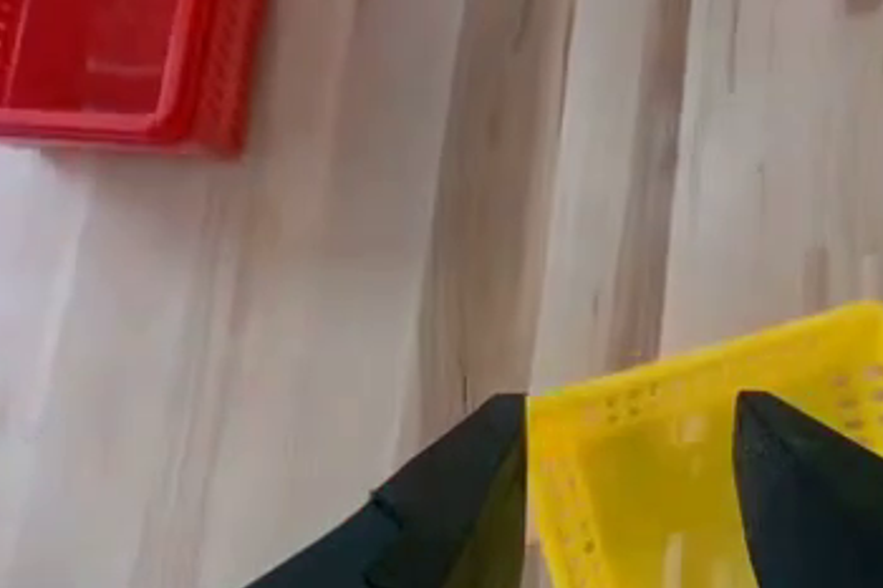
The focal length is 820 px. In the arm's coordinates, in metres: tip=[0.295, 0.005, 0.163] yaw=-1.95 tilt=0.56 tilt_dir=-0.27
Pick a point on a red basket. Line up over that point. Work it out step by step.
Red basket: at (51, 23)
Where the gripper would land: (630, 455)
Offset right in the image ≈ -0.221 m
Offset up in the image ≈ 0.163 m
Image right, in the arm's axes = (cos(yaw), sin(yaw)) = (cos(-1.95), sin(-1.95)) = (-0.370, -0.929)
Image up, in the arm's axes = (-sin(yaw), cos(yaw)) = (0.929, -0.370)
Move = offset right × image right + offset up × image up = -0.221 × (-0.370, -0.929) + 0.163 × (0.929, -0.370) = (0.233, 0.145) m
New position = tip + move = (0.295, 0.005) + (0.233, 0.145) = (0.528, 0.150) m
Distance to move = √(0.233² + 0.145²) = 0.274 m
Lined up before moving (within 0.02 m)? 0.274 ≥ 0.02, so no
